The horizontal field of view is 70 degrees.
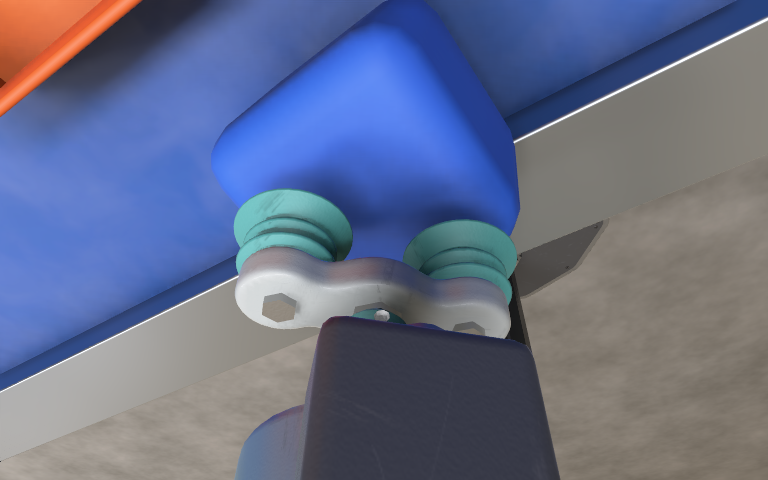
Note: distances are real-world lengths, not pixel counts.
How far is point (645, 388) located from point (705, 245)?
2.586 feet

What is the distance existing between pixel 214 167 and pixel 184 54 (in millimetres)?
86

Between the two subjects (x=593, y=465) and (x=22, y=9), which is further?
(x=593, y=465)

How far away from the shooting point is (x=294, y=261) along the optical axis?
130 mm

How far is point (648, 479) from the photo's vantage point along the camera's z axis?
2.717 metres

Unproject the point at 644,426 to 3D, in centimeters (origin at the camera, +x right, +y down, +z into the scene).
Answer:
(111.7, 80.0, 233.5)

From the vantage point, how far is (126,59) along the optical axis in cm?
24.0

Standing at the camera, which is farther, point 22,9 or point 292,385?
point 292,385

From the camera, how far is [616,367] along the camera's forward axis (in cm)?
202.1

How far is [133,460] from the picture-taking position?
260.8cm

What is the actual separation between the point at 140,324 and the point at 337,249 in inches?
9.49

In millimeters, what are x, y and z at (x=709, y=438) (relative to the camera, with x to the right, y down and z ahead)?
(1439, 877, 2407)

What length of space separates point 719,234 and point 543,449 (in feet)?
5.733

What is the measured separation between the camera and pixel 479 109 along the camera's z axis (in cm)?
19.0

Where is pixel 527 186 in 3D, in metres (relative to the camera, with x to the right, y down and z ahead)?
(0.069, -0.026, 0.262)

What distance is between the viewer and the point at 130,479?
2.763m

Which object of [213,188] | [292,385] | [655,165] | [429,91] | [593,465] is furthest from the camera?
[593,465]

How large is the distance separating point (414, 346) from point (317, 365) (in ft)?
0.044

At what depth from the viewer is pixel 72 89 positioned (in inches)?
9.84

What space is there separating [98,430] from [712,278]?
2486mm

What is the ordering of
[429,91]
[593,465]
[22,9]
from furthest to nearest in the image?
1. [593,465]
2. [22,9]
3. [429,91]

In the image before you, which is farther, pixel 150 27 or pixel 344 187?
pixel 150 27

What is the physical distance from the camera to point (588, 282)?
1692 mm
